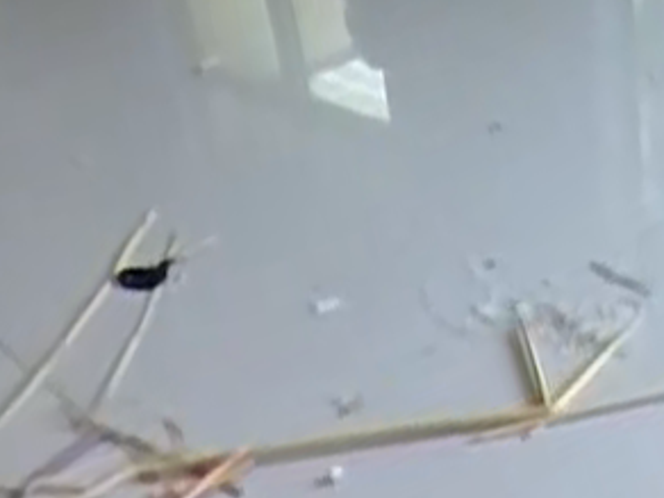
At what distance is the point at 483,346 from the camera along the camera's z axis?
131.9 cm

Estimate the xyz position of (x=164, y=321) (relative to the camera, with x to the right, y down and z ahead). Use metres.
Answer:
(-0.139, 0.061, 1.356)

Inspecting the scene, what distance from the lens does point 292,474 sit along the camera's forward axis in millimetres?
1201

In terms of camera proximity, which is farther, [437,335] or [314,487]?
[437,335]

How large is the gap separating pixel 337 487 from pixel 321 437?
0.07m

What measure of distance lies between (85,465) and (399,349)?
0.896 ft

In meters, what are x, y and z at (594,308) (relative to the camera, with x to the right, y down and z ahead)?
(0.219, 0.050, 1.321)

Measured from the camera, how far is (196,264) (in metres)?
1.43

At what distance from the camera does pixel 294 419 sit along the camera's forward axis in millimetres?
1312

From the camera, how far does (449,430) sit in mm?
1224

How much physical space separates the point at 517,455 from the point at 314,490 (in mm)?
151

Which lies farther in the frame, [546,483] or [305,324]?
[305,324]

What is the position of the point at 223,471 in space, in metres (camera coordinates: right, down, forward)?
(-0.079, 0.165, 1.199)

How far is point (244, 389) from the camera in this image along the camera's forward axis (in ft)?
4.31

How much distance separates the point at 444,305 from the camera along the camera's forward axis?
1331 millimetres

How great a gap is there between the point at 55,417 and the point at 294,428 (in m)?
0.19

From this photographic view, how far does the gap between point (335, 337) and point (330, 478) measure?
170 millimetres

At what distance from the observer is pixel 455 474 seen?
117.0 centimetres

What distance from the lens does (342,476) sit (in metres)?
1.19

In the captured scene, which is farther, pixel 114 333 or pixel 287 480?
pixel 114 333

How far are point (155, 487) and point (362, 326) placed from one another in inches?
9.19
